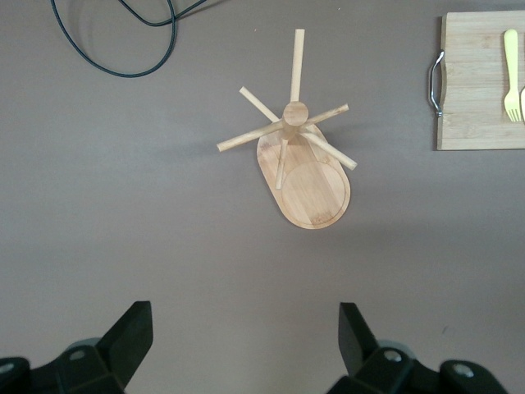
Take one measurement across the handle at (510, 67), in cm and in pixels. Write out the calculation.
Actual span: about 9.9 cm
Edge pixels: (510, 29), (510, 89)
Apparent span = 89 - 29 = 60 px
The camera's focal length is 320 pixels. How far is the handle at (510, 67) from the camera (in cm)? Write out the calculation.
Depth = focal length * actual span / apparent span = 320 * 9.9 / 60 = 52.8 cm
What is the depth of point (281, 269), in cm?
62.2
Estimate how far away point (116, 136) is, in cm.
59.5
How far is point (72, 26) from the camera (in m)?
0.572
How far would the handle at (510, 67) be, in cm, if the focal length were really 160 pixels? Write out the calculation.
Depth = focal length * actual span / apparent span = 160 * 9.9 / 60 = 26.4 cm
